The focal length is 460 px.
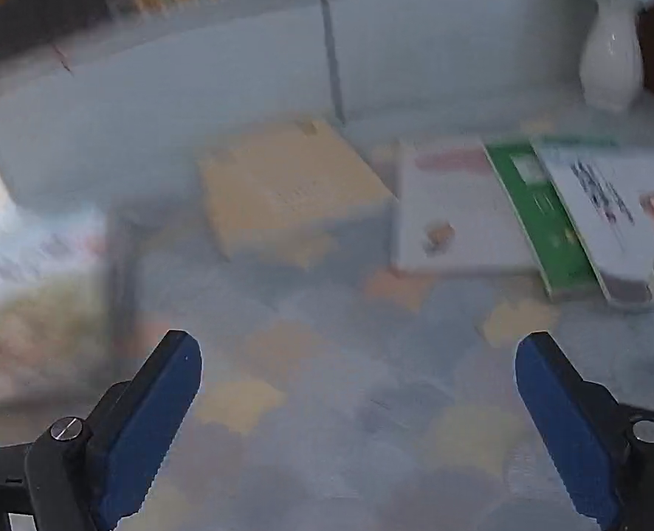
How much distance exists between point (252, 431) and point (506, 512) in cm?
14.9

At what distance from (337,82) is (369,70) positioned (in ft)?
0.144

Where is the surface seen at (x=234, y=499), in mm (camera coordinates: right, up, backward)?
(-52, -129, -222)

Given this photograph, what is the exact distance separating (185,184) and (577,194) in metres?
0.411

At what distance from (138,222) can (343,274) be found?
243mm

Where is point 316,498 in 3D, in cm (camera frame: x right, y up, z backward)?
(-0.7, -12.4, -21.9)

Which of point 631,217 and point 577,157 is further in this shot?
point 577,157

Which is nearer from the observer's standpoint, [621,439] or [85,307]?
[621,439]

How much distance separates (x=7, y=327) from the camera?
0.939 ft

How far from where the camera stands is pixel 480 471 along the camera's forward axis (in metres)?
0.215

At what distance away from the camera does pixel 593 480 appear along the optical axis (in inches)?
2.64

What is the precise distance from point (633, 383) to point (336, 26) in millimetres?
483

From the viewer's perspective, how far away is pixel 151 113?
510mm

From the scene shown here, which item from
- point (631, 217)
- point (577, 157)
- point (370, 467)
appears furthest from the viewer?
point (577, 157)

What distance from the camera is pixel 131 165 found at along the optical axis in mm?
546

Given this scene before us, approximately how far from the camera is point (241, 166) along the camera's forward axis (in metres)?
0.497

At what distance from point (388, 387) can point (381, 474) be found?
5.7cm

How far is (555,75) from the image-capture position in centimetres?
58.2

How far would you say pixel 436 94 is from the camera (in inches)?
22.57

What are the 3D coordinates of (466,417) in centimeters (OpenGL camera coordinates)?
(7.8, -8.9, -24.2)

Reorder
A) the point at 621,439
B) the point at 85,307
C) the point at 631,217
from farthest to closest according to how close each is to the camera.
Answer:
the point at 631,217, the point at 85,307, the point at 621,439

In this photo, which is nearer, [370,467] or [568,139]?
[370,467]

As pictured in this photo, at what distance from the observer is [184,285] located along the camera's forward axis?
358 mm
